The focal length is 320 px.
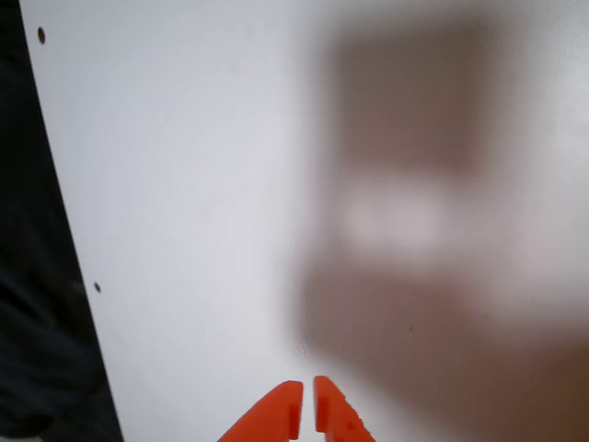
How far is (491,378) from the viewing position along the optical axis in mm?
102

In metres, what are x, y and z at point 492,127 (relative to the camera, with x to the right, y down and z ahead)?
(0.051, -0.025, 0.081)

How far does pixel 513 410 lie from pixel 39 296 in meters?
0.409

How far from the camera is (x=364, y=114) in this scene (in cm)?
9.6

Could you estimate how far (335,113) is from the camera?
0.101m

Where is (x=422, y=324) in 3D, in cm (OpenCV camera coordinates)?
(4.4, 3.3, 10.9)

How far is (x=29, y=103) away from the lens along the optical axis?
259 mm

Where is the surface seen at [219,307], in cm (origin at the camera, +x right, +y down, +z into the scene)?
(-3.8, 4.2, 16.5)

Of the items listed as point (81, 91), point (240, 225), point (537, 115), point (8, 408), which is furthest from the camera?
point (8, 408)

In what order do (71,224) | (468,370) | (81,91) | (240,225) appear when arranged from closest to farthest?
(468,370)
(240,225)
(81,91)
(71,224)

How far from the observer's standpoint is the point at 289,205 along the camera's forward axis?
12.1 centimetres

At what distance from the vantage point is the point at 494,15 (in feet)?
0.242

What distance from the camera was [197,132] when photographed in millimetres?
134

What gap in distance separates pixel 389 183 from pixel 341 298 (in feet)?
0.160

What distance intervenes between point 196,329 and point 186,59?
13.8 centimetres

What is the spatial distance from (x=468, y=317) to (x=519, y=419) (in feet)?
0.127

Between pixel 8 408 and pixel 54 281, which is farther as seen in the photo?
pixel 8 408

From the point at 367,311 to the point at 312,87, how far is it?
8.1 centimetres

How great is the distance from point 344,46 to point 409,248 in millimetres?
64

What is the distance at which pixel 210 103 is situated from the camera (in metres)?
0.125

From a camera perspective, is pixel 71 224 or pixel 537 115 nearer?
pixel 537 115

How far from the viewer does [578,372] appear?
0.289ft

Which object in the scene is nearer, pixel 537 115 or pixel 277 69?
pixel 537 115
